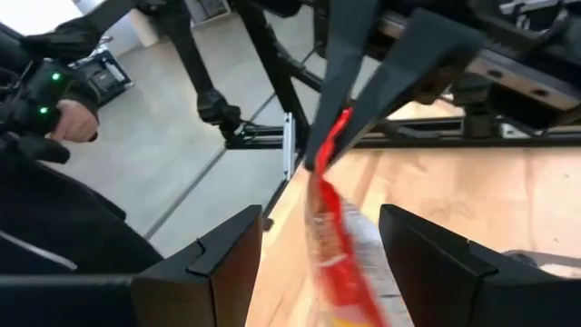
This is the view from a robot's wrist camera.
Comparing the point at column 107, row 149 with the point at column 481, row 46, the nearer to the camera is the point at column 481, row 46.
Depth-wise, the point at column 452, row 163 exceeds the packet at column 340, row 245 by 0.40 m.
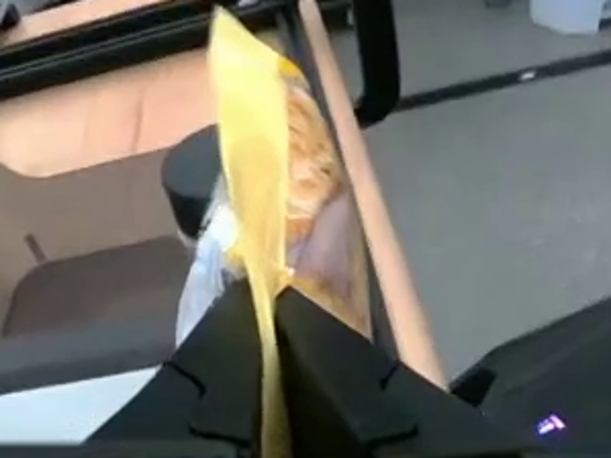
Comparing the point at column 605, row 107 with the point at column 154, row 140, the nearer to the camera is the point at column 154, row 140.
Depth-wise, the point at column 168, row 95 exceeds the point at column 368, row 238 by 0.15 m.
